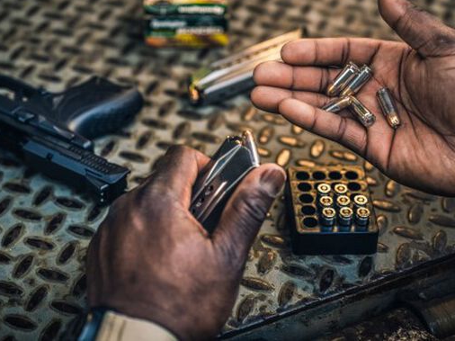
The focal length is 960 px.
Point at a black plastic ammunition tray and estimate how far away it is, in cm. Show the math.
Location: (330, 210)
Edge pixels: (291, 167), (368, 253)
Size in pixels = √((368 − 291)² + (253 − 167)²) = 115 px
Real size ≈ 8.1 cm
Distance from the camera = focal length × real size ÷ size in pixels = 960 × 8.1 ÷ 115 = 67.6 cm
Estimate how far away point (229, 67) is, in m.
0.811
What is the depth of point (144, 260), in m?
0.596
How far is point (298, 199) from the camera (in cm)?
69.1
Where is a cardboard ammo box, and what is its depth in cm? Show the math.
Location: (185, 12)
Edge pixels: (144, 8), (226, 15)
Size in pixels = √((226 − 144)² + (15 − 8)²) = 82 px
Real size ≈ 7.1 cm
Distance from the camera = focal length × real size ÷ size in pixels = 960 × 7.1 ÷ 82 = 83.1 cm
